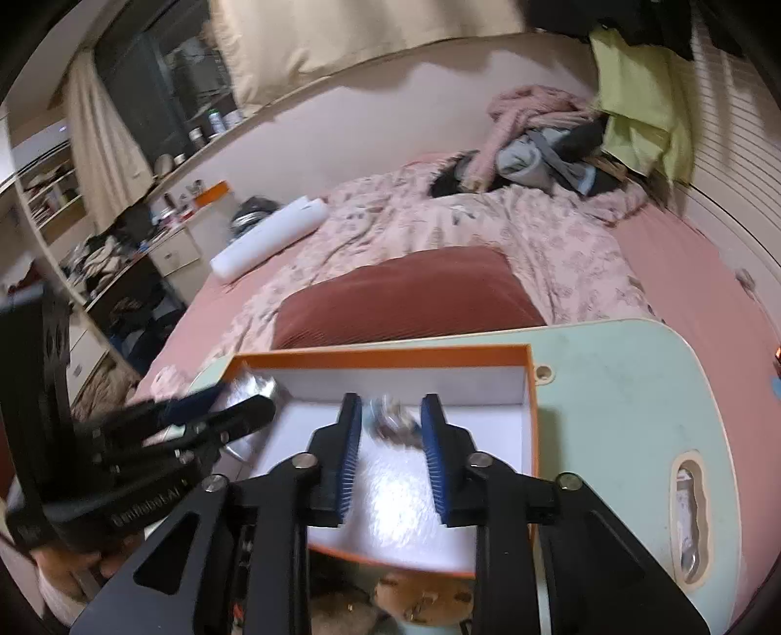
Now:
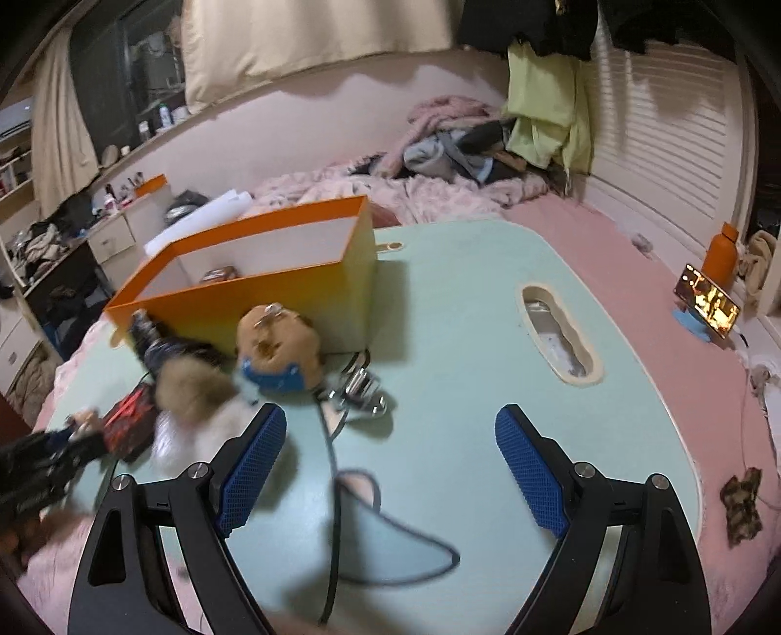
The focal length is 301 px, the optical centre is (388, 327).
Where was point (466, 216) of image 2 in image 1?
[584, 257]
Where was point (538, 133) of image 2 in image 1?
[636, 136]
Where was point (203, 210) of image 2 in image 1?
[274, 219]
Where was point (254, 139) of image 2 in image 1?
[320, 139]
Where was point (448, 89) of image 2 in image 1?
[527, 77]
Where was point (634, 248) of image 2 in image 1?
[739, 285]
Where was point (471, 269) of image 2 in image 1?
[632, 429]
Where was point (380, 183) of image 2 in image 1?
[482, 209]
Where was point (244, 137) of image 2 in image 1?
[308, 138]
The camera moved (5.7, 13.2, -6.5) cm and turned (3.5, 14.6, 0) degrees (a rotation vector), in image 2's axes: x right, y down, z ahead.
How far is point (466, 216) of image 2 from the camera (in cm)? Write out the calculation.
Match in image 1: (584, 257)
Lens distortion: too large to triangulate
Estimated depth ≈ 55.7 cm
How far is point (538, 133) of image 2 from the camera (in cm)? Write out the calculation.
Match in image 1: (636, 136)
Lens distortion: too large to triangulate
Estimated depth ≈ 72.8 cm
